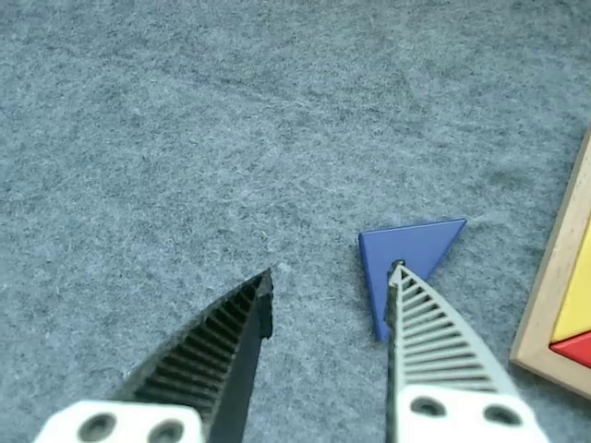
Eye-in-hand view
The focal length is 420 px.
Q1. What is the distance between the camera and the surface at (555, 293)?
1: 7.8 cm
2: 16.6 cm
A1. 2: 16.6 cm

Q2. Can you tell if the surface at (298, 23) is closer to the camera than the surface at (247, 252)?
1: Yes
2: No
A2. 2: No

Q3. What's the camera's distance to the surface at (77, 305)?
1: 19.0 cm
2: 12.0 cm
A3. 1: 19.0 cm

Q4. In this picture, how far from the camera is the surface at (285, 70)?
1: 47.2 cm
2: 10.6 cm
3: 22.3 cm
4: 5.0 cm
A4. 3: 22.3 cm

